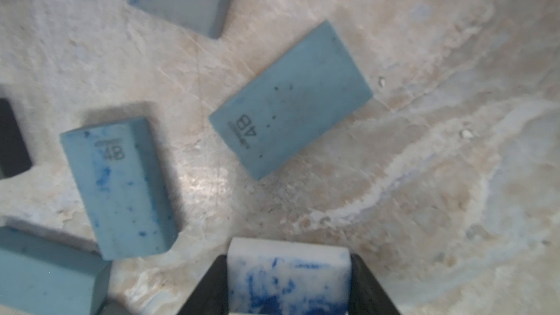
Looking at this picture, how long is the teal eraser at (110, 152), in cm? I'd put the teal eraser at (110, 152) at 4.4 cm.
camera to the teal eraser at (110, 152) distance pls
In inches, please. The depth is 3.2 in.
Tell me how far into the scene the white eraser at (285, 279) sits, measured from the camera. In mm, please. About 86 mm.
